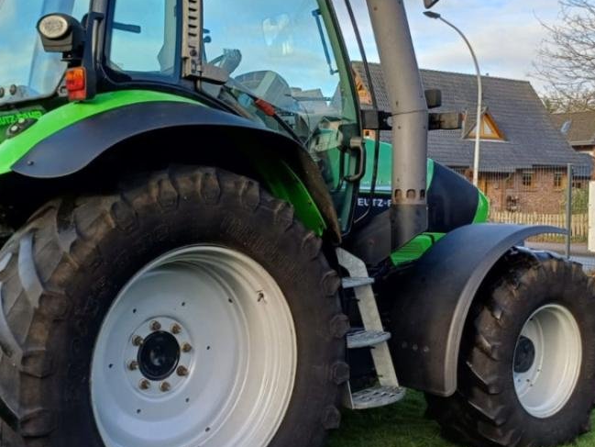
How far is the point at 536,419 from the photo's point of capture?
3.71m

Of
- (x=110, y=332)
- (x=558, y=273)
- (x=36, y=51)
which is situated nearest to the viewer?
(x=110, y=332)

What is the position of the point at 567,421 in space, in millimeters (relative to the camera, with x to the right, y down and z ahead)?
(1329, 983, 3861)

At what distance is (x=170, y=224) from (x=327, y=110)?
139 cm

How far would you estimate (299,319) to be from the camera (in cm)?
273

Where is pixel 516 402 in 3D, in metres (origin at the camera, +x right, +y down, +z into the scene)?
(1.00, 0.83, 3.58)

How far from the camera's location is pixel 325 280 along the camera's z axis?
2759 mm

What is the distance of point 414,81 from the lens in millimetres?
3564

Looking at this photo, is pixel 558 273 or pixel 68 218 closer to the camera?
pixel 68 218

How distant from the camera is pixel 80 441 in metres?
2.14

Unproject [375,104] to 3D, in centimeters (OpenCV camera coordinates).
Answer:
(38, -58, 375)

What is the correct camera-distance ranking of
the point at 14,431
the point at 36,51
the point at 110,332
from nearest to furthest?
the point at 14,431
the point at 110,332
the point at 36,51

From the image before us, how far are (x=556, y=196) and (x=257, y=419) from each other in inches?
438

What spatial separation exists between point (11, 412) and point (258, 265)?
991 mm

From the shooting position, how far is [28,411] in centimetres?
203

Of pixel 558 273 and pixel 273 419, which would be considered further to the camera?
pixel 558 273

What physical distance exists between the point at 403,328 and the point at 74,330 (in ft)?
5.84

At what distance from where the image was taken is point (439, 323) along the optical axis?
3.39m

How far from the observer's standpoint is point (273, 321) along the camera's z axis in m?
2.79

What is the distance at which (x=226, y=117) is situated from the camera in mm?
2544

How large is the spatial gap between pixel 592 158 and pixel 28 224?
122 ft

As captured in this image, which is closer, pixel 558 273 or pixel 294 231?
pixel 294 231

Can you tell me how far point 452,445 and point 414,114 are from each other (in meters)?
1.63
